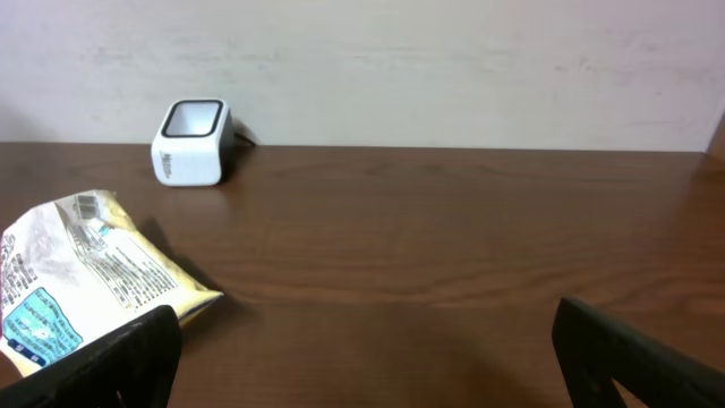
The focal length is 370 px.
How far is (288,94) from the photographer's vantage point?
576mm

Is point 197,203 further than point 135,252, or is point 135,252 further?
point 197,203

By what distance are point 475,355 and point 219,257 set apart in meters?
0.257

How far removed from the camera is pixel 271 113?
59.2cm

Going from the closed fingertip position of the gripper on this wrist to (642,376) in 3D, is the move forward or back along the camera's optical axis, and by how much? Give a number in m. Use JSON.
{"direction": "back", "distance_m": 0.027}

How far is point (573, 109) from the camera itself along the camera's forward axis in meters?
0.572

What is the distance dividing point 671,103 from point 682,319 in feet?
1.356

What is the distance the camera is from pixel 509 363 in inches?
10.73

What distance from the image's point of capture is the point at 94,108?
59.6cm

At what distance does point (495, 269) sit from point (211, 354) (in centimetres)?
26.6

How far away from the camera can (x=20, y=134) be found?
24.62 inches

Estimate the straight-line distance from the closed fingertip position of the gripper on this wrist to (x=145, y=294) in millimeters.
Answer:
212

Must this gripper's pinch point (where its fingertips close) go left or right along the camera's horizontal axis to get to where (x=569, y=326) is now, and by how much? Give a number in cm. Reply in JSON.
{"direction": "right", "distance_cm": 5.2}

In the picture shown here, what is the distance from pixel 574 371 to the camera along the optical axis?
0.088 meters

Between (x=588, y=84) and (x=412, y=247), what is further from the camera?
(x=588, y=84)

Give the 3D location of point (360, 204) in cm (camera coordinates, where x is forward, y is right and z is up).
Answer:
(46.2, 0.2, -0.3)

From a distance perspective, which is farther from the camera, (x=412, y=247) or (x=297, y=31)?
(x=297, y=31)

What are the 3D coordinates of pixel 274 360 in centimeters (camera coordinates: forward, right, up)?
(27.4, -6.3, -11.8)

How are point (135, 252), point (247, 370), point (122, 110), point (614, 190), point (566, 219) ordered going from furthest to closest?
1. point (122, 110)
2. point (614, 190)
3. point (566, 219)
4. point (135, 252)
5. point (247, 370)

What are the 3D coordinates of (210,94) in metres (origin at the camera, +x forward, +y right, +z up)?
(0.578, -0.235, 0.170)

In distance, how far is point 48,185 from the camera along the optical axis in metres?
0.502

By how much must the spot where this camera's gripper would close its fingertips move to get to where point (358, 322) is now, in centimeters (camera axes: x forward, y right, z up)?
(21.0, 0.0, -6.5)

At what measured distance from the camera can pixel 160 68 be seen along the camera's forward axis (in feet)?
1.838

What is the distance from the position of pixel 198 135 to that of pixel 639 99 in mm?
650

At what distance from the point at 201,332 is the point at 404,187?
0.306 meters

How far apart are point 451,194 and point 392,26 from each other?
253 millimetres

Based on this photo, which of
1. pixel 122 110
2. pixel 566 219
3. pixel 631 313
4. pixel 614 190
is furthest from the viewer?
pixel 122 110
